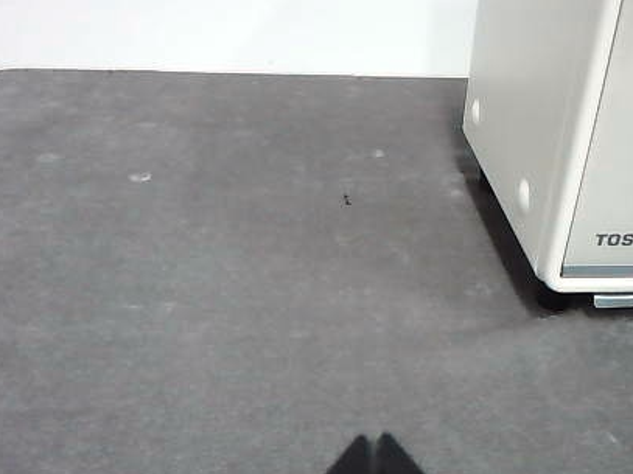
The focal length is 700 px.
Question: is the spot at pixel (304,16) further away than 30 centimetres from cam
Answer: Yes

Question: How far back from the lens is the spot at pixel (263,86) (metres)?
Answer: 0.698 metres

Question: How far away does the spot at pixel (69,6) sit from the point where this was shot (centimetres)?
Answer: 69.7 centimetres

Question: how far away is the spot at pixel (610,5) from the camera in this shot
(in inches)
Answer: 10.5 inches

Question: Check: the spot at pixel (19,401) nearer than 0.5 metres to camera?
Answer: Yes

